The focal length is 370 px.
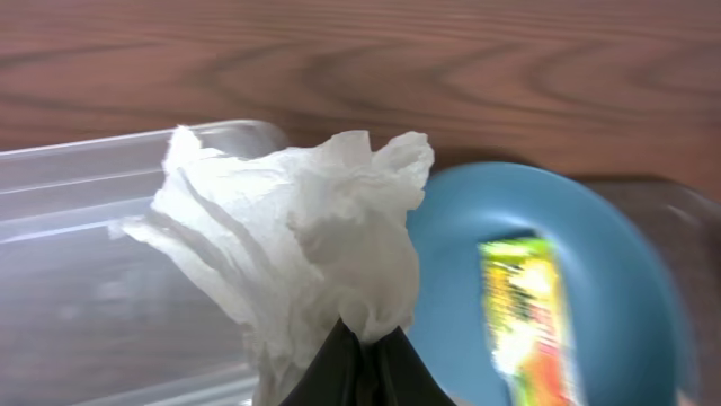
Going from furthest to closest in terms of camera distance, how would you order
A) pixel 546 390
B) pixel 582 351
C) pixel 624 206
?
1. pixel 624 206
2. pixel 582 351
3. pixel 546 390

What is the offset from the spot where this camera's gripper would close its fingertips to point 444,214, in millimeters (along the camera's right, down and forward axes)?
(59, -26, 169)

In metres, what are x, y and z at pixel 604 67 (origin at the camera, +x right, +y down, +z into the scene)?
(0.227, -0.129, 0.342)

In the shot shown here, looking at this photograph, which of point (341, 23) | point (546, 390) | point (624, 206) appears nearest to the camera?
point (546, 390)

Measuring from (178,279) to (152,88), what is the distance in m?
0.166

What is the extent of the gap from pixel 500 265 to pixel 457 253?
0.101 ft

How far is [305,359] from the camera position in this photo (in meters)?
0.098

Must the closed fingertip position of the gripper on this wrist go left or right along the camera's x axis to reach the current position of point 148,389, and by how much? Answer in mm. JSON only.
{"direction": "left", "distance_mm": 137}

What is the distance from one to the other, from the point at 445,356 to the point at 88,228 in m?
0.274

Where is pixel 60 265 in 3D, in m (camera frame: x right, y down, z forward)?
(-0.214, 0.044, 0.256)

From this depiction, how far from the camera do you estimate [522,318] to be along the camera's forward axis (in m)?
0.243

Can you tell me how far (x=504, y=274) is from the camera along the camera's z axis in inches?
10.14

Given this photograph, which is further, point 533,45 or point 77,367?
point 533,45

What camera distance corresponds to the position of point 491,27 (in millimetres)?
348

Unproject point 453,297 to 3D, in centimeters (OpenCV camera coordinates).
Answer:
(6.6, 6.8, 26.7)

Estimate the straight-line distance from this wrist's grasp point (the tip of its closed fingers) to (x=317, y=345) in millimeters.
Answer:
12

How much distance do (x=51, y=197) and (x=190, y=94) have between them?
0.130m

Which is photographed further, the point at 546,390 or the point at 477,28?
the point at 477,28

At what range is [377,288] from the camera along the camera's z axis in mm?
96

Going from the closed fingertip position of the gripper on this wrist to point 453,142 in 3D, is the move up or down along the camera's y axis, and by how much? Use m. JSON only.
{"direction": "up", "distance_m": 0.085}

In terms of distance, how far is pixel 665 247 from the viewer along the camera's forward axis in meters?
0.288

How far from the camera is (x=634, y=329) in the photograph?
235 mm

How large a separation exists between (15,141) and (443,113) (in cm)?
34.6

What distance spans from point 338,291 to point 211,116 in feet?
0.838

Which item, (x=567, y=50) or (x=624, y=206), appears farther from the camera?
(x=567, y=50)

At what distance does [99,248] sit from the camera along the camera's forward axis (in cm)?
26.1

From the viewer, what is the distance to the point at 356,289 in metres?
0.096
